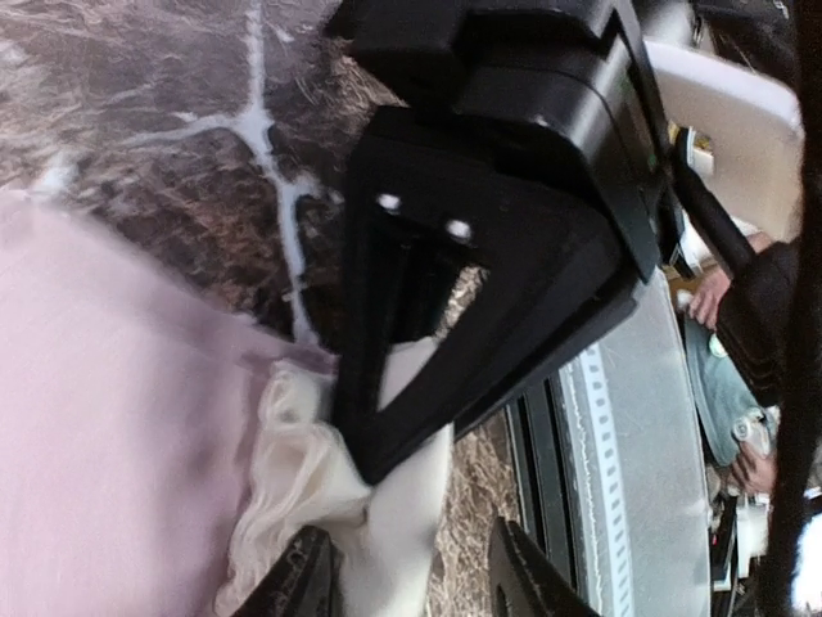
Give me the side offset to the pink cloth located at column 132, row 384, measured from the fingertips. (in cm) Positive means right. -6.1
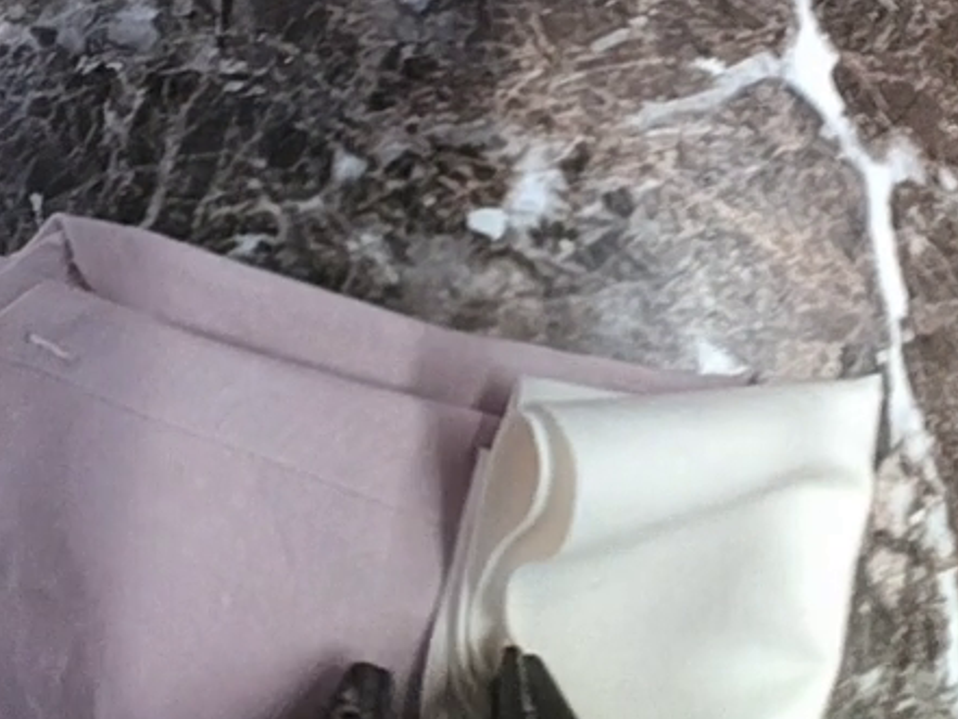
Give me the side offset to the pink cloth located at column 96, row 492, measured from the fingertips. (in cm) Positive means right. -4.9
